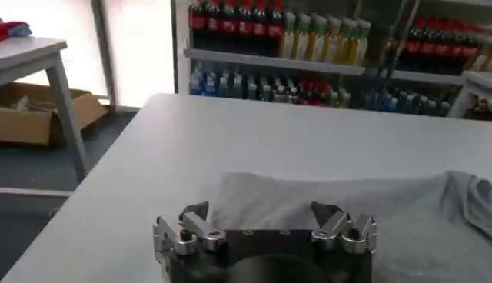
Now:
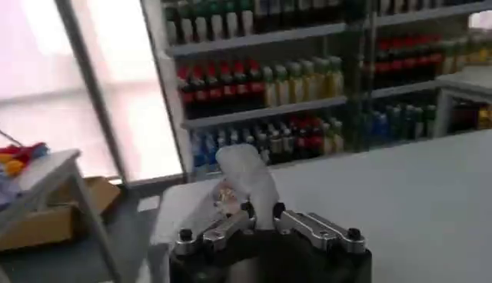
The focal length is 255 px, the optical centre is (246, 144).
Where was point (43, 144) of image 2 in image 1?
[24, 24]
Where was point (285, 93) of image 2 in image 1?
[303, 47]
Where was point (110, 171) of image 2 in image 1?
[100, 89]
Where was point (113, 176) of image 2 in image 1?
[102, 95]
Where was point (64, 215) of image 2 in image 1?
[42, 119]
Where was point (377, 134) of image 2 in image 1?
hidden
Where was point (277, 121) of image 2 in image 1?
[286, 78]
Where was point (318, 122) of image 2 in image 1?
[327, 89]
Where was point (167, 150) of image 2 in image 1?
[164, 82]
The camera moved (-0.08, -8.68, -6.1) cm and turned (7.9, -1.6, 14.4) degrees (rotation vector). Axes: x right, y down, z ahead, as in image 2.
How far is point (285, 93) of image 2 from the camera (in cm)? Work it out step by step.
Match in image 1: (303, 47)
Lens distortion: small
Without the rotation = (303, 47) rotated by (-7.9, 1.6, -14.4) degrees = (287, 73)
Shift in y = 73 - 93 = -20 px
Pixels from centre = 73 - 144 = -71 px
Depth = (focal length × move down - pixels from centre × move ahead) / shift = (255 × (-8.68) - (-71) × (-6.1)) / (-20) = (-2213.4 - 433.1) / (-20) = -2646.5 / (-20) = 132.3 cm
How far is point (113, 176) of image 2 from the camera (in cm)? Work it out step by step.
Match in image 1: (102, 95)
Lens distortion: small
Without the rotation = (102, 95) rotated by (-7.9, 1.6, -14.4) degrees = (109, 166)
Shift in y = 166 - 176 = -10 px
Pixels from centre = 166 - 144 = 22 px
Depth = (focal length × move down - pixels from centre × move ahead) / shift = (255 × (-8.68) - 22 × (-6.1)) / (-10) = (-2213.4 - (-134.2)) / (-10) = -2079.2 / (-10) = 207.9 cm
